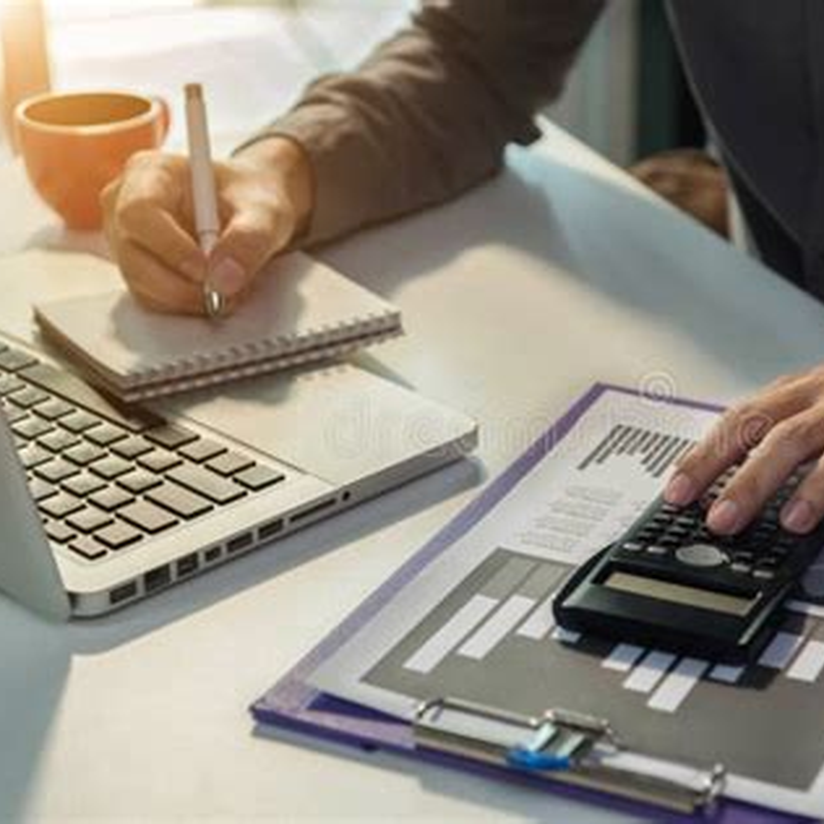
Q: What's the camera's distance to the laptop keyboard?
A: 4.1 ft
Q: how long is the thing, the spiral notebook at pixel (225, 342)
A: 0.6 ft
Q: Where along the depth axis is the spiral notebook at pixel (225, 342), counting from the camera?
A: 4.4 ft
